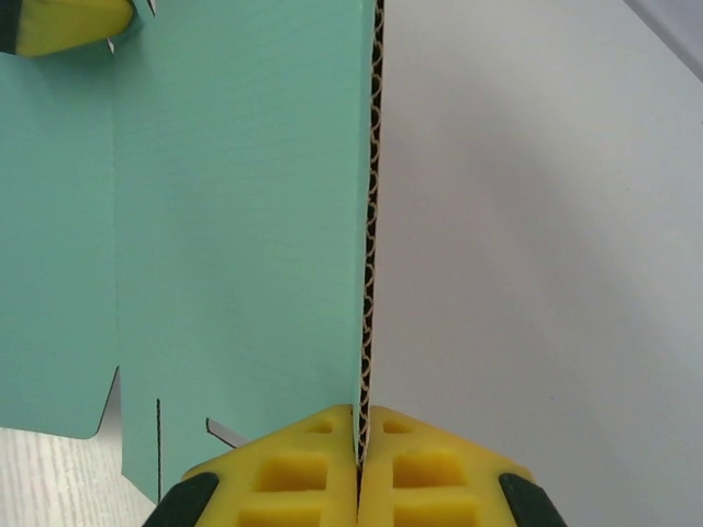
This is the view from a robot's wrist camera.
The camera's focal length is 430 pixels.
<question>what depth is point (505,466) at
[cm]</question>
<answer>6.6 cm, roughly.</answer>
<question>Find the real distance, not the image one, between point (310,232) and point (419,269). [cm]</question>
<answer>18.2 cm or so.</answer>
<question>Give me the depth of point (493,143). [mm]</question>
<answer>It's roughly 330 mm from the lens.</answer>
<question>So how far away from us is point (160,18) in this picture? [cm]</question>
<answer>Its depth is about 15.1 cm.</answer>
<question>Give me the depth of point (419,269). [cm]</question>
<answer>The depth is 28.0 cm.</answer>
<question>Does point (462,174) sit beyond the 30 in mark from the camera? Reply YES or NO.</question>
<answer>NO.</answer>
